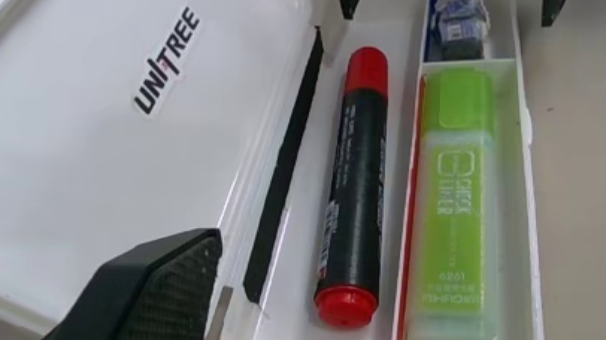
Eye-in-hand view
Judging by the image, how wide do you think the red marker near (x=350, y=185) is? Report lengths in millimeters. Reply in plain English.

The width across the red marker near (x=350, y=185) works out to 17mm.

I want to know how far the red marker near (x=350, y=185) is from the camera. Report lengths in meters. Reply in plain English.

The distance from the camera to the red marker near (x=350, y=185) is 0.193m.

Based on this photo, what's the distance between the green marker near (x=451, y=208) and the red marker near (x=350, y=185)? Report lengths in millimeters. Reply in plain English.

The estimated distance from the red marker near (x=350, y=185) to the green marker near (x=451, y=208) is 34mm.

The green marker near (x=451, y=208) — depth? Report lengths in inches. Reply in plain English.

Measured from the camera, the green marker near (x=451, y=208) is 7.2in away.

